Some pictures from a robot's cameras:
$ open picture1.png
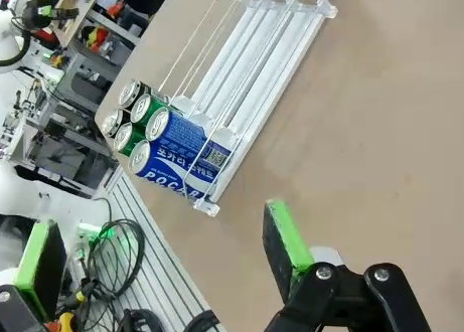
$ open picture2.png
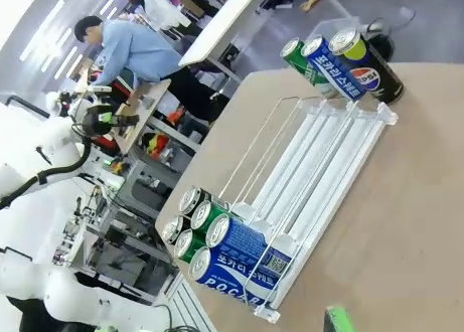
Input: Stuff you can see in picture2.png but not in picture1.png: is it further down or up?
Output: up
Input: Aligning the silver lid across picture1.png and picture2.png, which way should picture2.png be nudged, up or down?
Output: up
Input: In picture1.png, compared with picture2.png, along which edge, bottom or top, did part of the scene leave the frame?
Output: top
